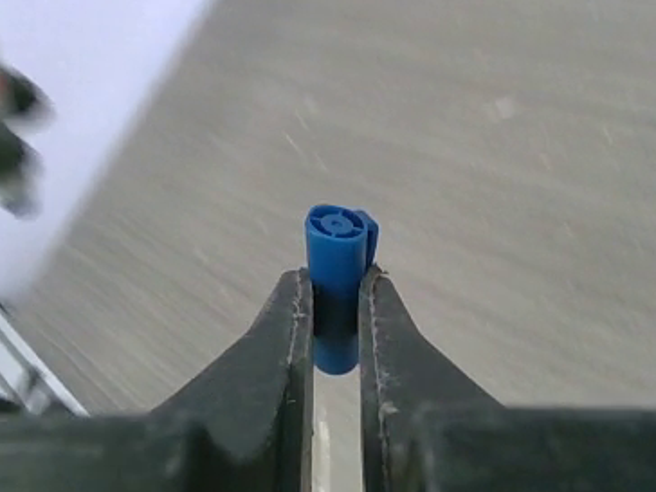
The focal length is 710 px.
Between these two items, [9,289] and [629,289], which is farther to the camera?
[9,289]

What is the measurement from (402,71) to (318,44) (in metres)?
0.117

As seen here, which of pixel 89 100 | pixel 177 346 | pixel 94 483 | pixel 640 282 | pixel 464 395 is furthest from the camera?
pixel 89 100

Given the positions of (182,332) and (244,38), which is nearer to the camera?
(182,332)

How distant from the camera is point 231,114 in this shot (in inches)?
27.55

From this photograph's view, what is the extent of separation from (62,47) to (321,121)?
1.080 ft

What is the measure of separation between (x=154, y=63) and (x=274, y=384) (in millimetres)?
805

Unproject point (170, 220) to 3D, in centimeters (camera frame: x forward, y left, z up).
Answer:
(68.6, 15.1, 2.5)

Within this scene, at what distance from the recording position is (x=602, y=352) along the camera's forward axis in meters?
0.409

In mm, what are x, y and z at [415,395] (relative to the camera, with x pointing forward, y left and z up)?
(84, -10, -17)

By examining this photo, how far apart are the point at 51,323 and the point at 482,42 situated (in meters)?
0.503

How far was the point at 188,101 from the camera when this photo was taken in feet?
2.472

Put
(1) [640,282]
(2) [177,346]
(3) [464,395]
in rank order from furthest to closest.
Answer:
(2) [177,346] → (1) [640,282] → (3) [464,395]

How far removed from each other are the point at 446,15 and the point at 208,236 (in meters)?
0.286

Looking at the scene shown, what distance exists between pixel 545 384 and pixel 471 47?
27.6 cm

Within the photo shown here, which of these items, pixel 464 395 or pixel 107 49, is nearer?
pixel 464 395

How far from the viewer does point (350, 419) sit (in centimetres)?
48.8

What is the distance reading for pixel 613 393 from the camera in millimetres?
397

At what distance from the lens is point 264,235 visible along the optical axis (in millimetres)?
606

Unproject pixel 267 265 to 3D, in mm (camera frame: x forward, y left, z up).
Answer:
(588, 49, -16)

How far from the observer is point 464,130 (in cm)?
52.8

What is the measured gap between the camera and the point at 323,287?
0.133 metres

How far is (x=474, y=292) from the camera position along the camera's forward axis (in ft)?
1.545
